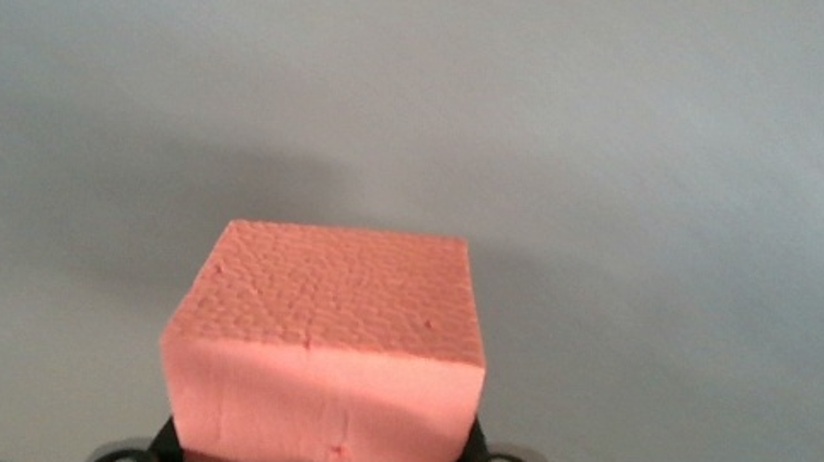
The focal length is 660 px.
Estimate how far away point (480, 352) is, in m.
0.112
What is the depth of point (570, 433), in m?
0.253
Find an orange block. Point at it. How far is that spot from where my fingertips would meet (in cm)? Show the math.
Where the fingertips would meet: pixel (330, 434), depth ≈ 16.4 cm
Orange block: pixel (323, 355), depth ≈ 10.8 cm
Forward = object depth - fingertip depth = 10.8 - 16.4 = -5.6 cm
Right of the fingertips ≈ 0.2 cm
Down from the fingertips ≈ -3.4 cm
Total distance = √(forward² + right² + down²) = √((-5.6)² + 0.2² + (-3.4)²) = 6.6 cm
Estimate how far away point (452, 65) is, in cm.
23.2
